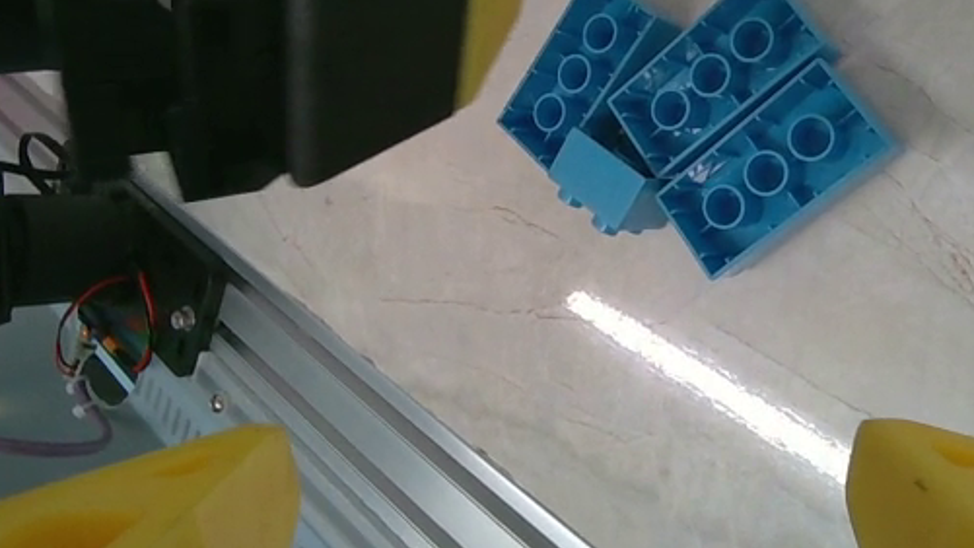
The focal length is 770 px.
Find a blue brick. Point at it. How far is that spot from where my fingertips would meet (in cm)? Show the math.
Where the fingertips would meet: at (569, 461), depth: about 9.3 cm
Blue brick: at (813, 140), depth: about 21.2 cm
Forward = object depth - fingertip depth = 21.2 - 9.3 = 11.9 cm
Right of the fingertips: about 7.0 cm
Down from the fingertips: about -4.4 cm
Total distance = sqrt(forward^2 + right^2 + down^2) = sqrt(11.9^2 + 7.0^2 + (-4.4)^2) = 14.5 cm
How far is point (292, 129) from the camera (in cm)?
14.4
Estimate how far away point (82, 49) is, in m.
0.129
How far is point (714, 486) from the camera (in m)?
0.245
